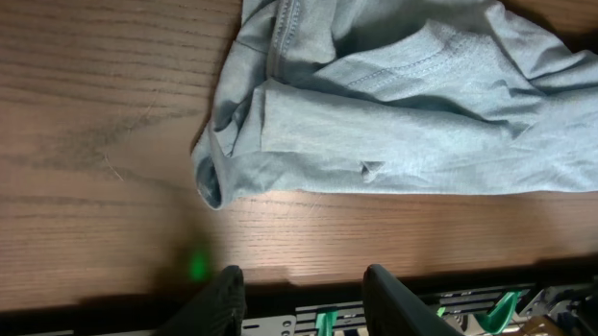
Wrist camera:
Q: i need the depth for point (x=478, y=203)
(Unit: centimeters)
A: 30.4 centimeters
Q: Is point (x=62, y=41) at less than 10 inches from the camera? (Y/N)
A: Y
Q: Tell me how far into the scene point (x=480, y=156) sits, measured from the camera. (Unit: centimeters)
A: 26.5 centimeters
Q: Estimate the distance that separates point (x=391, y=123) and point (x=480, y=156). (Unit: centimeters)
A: 10.9 centimeters
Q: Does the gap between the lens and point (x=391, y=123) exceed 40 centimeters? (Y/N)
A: N
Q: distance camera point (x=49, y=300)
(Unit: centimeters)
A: 28.1 centimeters
